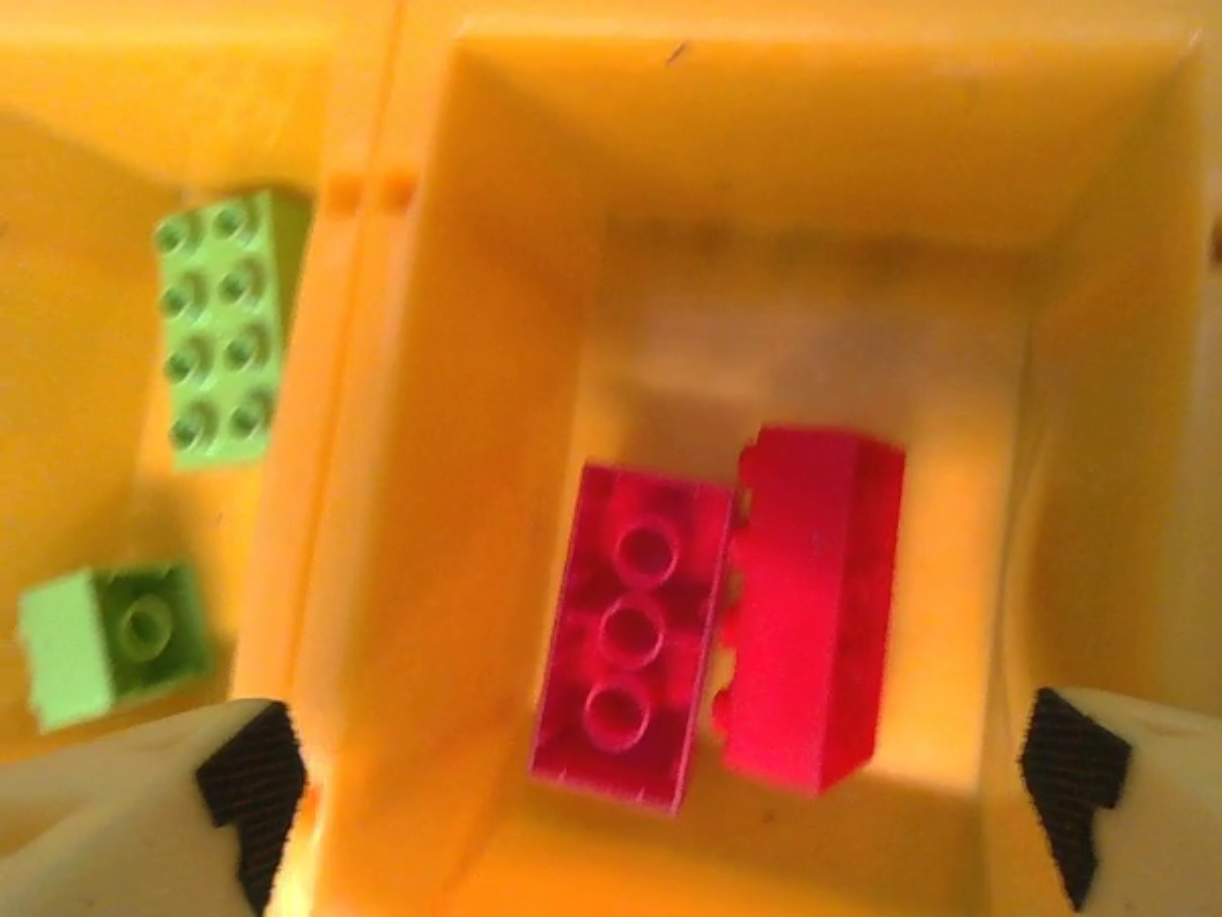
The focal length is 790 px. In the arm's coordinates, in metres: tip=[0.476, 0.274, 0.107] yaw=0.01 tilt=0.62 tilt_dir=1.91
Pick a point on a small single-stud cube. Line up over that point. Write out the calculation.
Small single-stud cube: at (112, 644)
Where the gripper would land: (727, 661)
Offset right in the image: about -0.140 m
Offset up in the image: about 0.001 m
Image right, in the arm's axes = (cos(yaw), sin(yaw)) = (cos(0.01), sin(0.01)) = (1.000, 0.010)
Image up, in the arm's axes = (-sin(yaw), cos(yaw)) = (-0.010, 1.000)
Move = offset right * image right + offset up * image up = -0.140 * (1.000, 0.010) + 0.001 * (-0.010, 1.000) = (-0.140, 0.000) m
New position = tip + move = (0.476, 0.274) + (-0.140, 0.000) = (0.336, 0.274) m
Length of the move = sqrt((-0.140)^2 + 0.000^2) = 0.140 m
Lined up before the move (within 0.02 m)? 0.140 >= 0.02, so no
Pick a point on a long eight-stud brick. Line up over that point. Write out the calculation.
Long eight-stud brick: at (225, 318)
Where the gripper would land: (727, 661)
Offset right in the image: about -0.117 m
Offset up in the image: about 0.076 m
Image right, in the arm's axes = (cos(yaw), sin(yaw)) = (cos(0.01), sin(0.01)) = (1.000, 0.010)
Image up, in the arm's axes = (-sin(yaw), cos(yaw)) = (-0.010, 1.000)
Move = offset right * image right + offset up * image up = -0.117 * (1.000, 0.010) + 0.076 * (-0.010, 1.000) = (-0.118, 0.075) m
New position = tip + move = (0.476, 0.274) + (-0.118, 0.075) = (0.358, 0.349) m
Length of the move = sqrt((-0.118)^2 + 0.075^2) = 0.140 m
Lined up before the move (within 0.02 m)? 0.140 >= 0.02, so no
